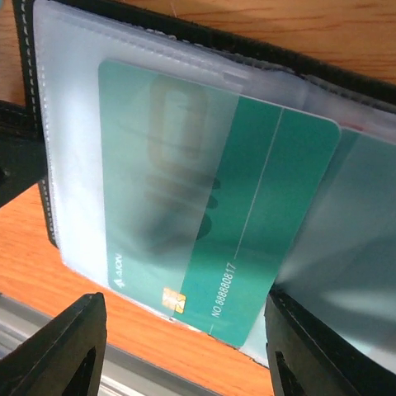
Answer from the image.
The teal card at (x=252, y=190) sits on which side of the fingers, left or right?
right
